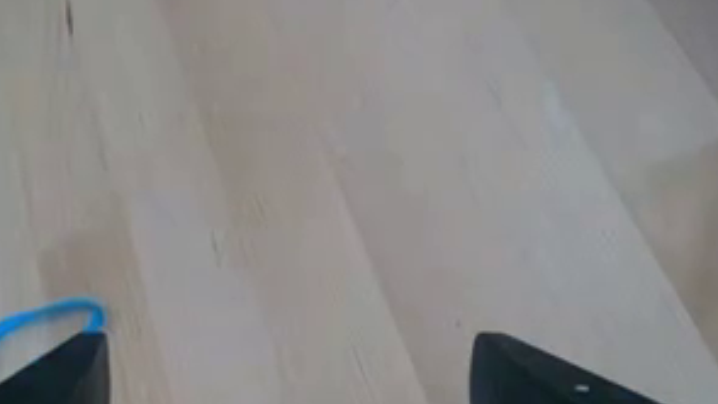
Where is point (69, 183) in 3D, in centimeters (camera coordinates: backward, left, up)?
(-36.1, 13.8, 0.9)

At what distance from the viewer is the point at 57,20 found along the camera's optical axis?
404 millimetres

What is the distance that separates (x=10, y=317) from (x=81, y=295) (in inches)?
1.44

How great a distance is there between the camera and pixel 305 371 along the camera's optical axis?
0.998 feet

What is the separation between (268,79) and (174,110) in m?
0.047

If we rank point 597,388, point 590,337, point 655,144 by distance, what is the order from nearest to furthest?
point 597,388 → point 590,337 → point 655,144

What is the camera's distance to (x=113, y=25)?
1.293 feet

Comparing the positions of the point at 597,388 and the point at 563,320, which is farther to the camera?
the point at 563,320

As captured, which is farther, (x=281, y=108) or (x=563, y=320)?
(x=281, y=108)

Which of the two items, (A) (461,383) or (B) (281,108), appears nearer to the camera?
(A) (461,383)

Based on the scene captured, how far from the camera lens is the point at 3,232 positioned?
1.174ft

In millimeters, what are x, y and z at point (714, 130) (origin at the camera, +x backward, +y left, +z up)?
(-313, -127, 26)

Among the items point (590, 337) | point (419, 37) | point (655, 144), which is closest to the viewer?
point (590, 337)

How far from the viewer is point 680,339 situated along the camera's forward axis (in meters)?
0.286

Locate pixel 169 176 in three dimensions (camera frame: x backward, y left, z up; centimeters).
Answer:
(-35.2, 8.7, 1.2)

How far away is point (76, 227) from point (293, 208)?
10.4 cm

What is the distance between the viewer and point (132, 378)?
316mm

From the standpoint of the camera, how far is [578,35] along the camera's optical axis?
13.38 inches

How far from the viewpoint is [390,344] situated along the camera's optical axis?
0.994 ft

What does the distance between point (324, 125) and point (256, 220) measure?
0.167ft

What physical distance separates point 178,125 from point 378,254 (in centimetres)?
11.6

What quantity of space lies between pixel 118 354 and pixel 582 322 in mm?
183

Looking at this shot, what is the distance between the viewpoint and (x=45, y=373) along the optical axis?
84 millimetres
